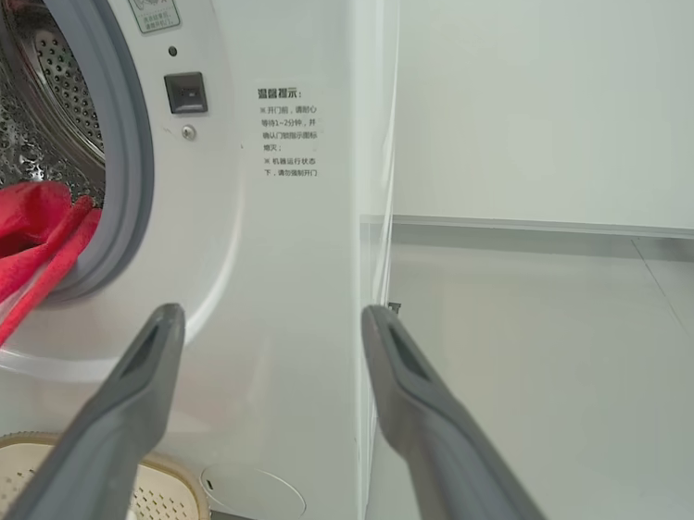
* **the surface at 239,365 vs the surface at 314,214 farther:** surface at 239,365
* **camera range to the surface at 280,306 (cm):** 28.5
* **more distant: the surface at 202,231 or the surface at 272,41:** surface at 202,231
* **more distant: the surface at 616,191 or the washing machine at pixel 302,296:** surface at 616,191
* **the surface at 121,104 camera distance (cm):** 24.4
